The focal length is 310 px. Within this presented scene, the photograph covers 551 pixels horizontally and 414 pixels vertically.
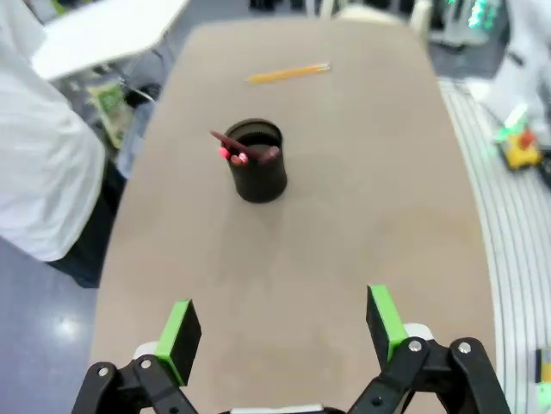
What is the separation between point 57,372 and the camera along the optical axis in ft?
4.104

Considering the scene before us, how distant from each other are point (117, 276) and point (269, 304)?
247 mm

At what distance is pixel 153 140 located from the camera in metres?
0.565

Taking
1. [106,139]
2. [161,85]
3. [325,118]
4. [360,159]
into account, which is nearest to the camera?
[360,159]

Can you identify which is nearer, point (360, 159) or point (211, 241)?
point (211, 241)

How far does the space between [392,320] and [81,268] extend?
0.757m

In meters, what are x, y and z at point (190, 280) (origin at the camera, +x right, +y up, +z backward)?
(-0.124, -0.096, -0.433)

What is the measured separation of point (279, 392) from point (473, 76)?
239.2 cm

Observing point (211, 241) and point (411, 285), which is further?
point (211, 241)

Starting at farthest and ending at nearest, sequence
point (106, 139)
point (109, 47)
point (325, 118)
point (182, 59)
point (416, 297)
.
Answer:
point (106, 139)
point (109, 47)
point (182, 59)
point (325, 118)
point (416, 297)

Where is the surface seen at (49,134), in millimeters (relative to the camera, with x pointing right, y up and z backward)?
(-436, 151, -475)

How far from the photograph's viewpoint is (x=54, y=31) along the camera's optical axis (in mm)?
1003

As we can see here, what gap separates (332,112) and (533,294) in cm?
56.4

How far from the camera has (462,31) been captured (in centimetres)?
200.3

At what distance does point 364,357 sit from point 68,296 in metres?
1.697

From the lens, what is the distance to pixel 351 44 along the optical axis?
650mm

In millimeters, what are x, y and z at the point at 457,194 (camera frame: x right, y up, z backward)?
(296, 32, -452)

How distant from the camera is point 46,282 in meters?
1.488

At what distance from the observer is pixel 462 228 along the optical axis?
425 mm

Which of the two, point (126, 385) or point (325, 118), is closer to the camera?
point (126, 385)

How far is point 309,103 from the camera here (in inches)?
22.26

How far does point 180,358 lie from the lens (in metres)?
0.121

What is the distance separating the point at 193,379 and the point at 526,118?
3.029 feet
